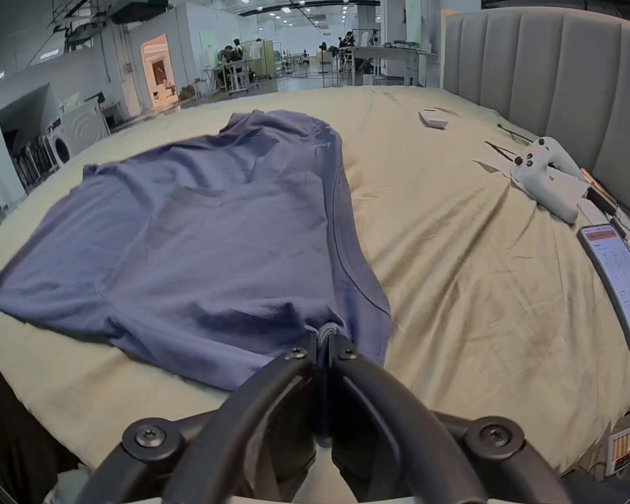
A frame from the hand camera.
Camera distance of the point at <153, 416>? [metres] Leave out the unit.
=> 0.103
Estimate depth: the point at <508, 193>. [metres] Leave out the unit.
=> 0.225
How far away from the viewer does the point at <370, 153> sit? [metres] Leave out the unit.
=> 0.315
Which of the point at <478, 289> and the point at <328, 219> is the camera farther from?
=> point at <328, 219>
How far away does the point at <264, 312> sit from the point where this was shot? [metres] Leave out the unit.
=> 0.129
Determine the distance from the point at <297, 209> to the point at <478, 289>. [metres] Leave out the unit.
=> 0.159
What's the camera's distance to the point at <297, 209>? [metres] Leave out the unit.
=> 0.206
